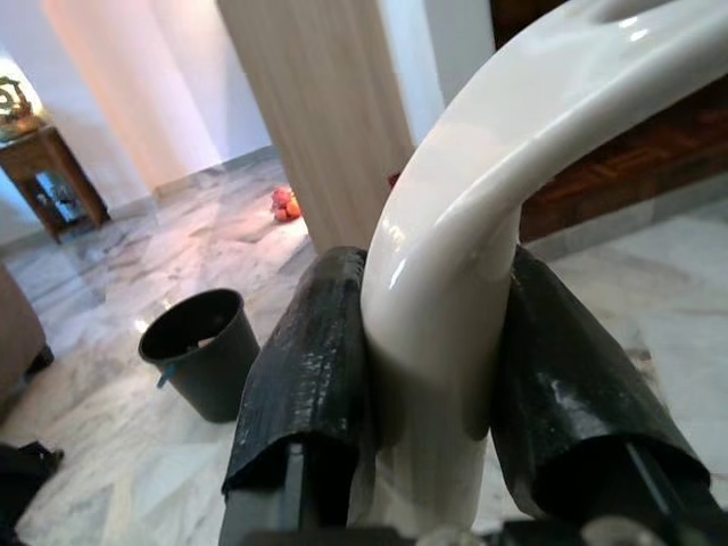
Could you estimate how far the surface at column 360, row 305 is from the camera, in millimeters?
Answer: About 70 mm.
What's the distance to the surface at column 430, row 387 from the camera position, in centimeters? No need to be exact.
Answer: Depth: 7 cm.
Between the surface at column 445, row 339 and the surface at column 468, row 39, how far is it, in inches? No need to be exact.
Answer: Estimated: 43 in.
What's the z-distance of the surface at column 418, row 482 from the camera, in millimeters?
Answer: 80 mm.
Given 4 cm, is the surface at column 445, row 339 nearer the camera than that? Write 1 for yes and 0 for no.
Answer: 0
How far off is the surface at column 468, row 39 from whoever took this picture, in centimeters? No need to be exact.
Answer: 101 cm or so.
